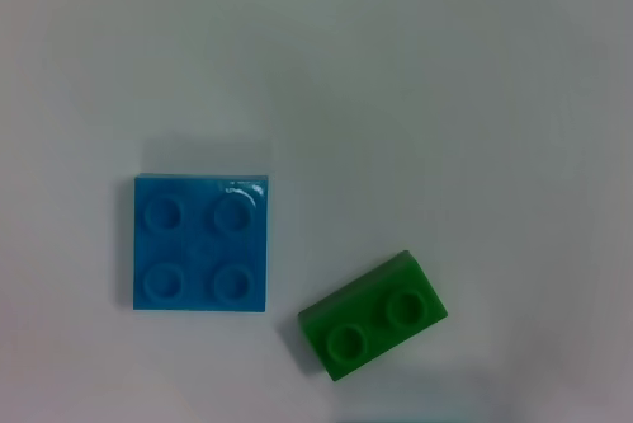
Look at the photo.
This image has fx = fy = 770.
> I'd like to know the width of the blue block located at (x=201, y=245). (in m)
0.031
> How long is the green block located at (x=372, y=330) in actual size? (in m)
0.031
